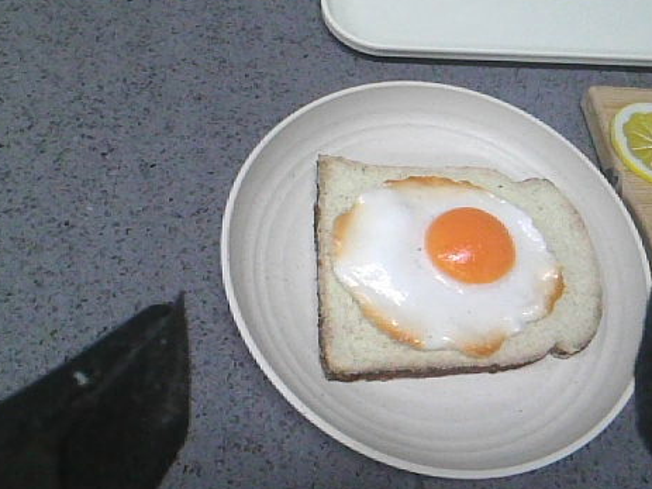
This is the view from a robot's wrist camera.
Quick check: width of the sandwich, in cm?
13.3 centimetres

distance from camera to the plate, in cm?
32.4 centimetres

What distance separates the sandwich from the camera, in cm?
30.7 centimetres

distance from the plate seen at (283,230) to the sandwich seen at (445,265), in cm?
7.9 centimetres

